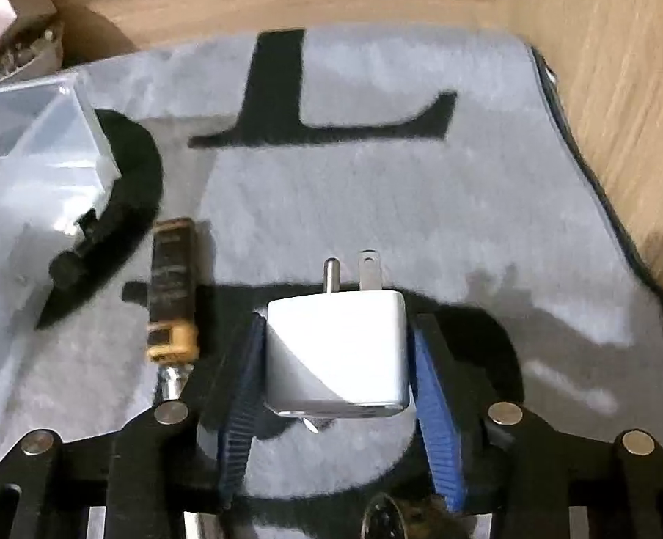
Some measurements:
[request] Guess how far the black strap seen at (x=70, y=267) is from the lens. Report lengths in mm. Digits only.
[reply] 207
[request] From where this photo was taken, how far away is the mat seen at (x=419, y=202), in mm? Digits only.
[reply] 236
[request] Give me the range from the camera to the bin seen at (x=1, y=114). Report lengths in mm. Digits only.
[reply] 223
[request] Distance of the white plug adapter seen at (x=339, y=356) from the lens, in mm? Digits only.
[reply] 109
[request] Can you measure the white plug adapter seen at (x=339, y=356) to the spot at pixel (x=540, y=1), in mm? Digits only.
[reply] 296
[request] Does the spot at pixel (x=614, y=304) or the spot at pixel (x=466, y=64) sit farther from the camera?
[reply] spot at pixel (x=466, y=64)
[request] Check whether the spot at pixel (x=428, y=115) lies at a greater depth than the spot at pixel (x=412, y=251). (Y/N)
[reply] Y
